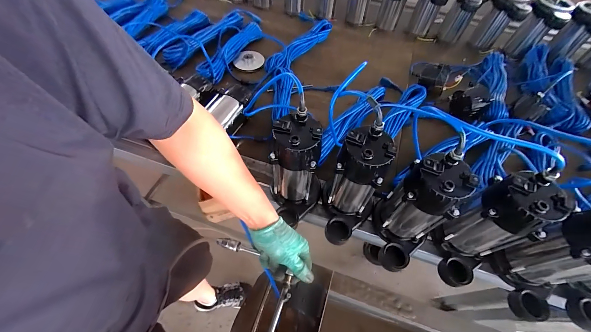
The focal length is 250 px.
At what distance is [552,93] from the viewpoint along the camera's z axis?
2.736 ft

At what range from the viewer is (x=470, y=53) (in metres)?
0.988

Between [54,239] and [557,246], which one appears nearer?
[54,239]

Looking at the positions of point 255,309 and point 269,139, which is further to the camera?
point 269,139

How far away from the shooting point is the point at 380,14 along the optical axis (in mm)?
1033

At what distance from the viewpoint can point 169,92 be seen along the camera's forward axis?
1.086 ft

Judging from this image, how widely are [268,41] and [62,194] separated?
0.933 m

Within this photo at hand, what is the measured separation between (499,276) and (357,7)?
1037 mm

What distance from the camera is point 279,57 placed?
2.753ft

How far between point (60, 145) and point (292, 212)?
440 millimetres

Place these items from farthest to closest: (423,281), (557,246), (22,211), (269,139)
(423,281) → (269,139) → (557,246) → (22,211)

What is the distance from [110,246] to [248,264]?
1153 mm

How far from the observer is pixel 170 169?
1253 millimetres

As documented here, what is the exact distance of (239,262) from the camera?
1.334m

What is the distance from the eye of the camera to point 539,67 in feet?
3.013

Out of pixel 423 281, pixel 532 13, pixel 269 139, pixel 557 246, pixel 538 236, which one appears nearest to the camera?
pixel 538 236

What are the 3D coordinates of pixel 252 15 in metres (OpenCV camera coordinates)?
(-0.178, -0.618, 1.028)

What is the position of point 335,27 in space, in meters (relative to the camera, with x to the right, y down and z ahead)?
(0.173, -0.596, 1.071)

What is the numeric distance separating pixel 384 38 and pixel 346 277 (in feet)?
3.148

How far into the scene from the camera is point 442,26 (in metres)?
1.087

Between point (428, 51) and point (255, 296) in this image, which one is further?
point (428, 51)

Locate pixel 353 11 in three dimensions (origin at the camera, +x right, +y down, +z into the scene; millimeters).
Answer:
(248, -660, 1063)

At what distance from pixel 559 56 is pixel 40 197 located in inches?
58.64
